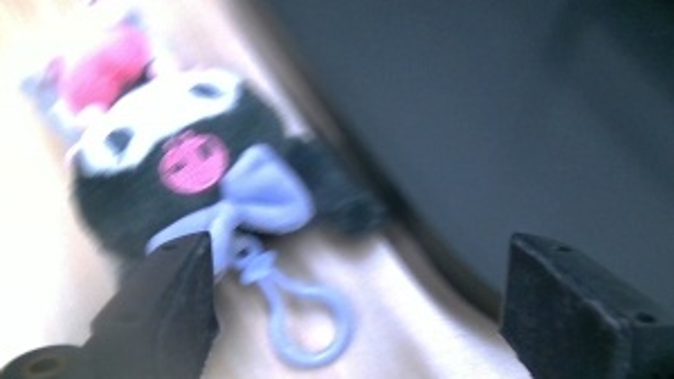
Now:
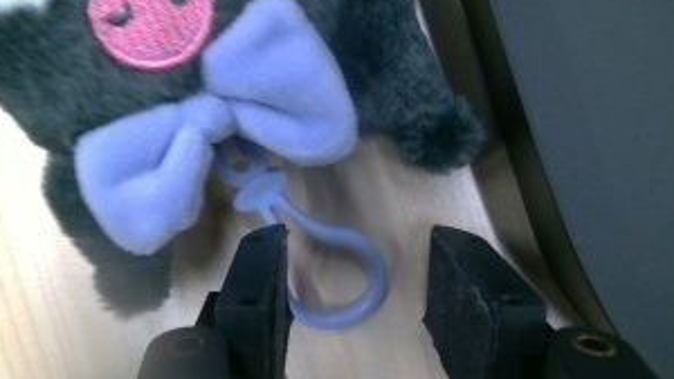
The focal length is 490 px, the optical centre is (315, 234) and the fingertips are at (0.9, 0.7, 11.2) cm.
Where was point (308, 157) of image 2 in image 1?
[285, 224]
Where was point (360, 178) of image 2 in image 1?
[316, 262]
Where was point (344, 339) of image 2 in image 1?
[326, 377]
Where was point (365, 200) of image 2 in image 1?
[323, 273]
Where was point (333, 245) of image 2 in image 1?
[309, 300]
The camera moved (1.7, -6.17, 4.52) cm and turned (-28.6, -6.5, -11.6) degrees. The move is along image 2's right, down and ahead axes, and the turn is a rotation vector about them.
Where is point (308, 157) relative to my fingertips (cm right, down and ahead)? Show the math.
In image 1: (285, 224)
Lens distortion: small
Corrected for the turn = (285, 224) rotated by (28.6, 6.5, 11.6) degrees = (372, -46)
Shift in y = -46 − 157 = -203 px
Pixels from centre = -46 − 234 = -280 px
Depth = (focal length × move down − pixels from centre × move ahead) ÷ shift = (490 × (-6.17) − (-280) × 4.52) ÷ (-203) = (-3023.3 − (-1265.6)) ÷ (-203) = -1757.7 ÷ (-203) = 8.7 cm
Right of the camera = (x − centre x) × depth ÷ focal length = (308 − 315) × 8.7 ÷ 490 = -0.1 cm
Down from the camera = (y − centre y) × depth ÷ focal length = (157 − 234) × 8.7 ÷ 490 = -1.4 cm
From the fingertips = (right, down, depth) − fingertips = (-0.1, -1.4, 8.7) − (0.9, 0.7, 11.2) = (-1.0, -2.1, -2.5) cm
Between the fingers? no
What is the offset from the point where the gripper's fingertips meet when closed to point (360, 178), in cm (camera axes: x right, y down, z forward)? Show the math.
In image 1: (316, 262)
Lens distortion: small
Corrected for the turn = (316, 262) rotated by (28.6, 6.5, 11.6) degrees = (396, 9)
Shift in y = 9 − 178 = -169 px
Pixels from centre = 9 − 234 = -225 px
Depth = (focal length × move down − pixels from centre × move ahead) ÷ shift = (490 × (-6.17) − (-225) × 4.52) ÷ (-169) = (-3023.3 − (-1017)) ÷ (-169) = -2006.3 ÷ (-169) = 11.9 cm
Right of the camera = (x − centre x) × depth ÷ focal length = (360 − 315) × 11.9 ÷ 490 = 1.1 cm
Down from the camera = (y − centre y) × depth ÷ focal length = (178 − 234) × 11.9 ÷ 490 = -1.4 cm
From the fingertips = (right, down, depth) − fingertips = (1.1, -1.4, 11.9) − (0.9, 0.7, 11.2) = (0.2, -2.1, 0.7) cm
Between the fingers? maybe
